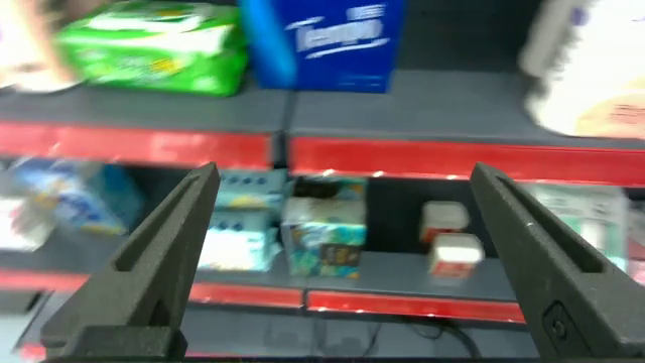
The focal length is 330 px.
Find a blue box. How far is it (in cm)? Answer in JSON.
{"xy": [324, 45], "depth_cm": 35.2}
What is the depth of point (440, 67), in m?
0.43
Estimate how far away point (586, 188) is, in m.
0.64
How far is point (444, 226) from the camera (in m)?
0.66
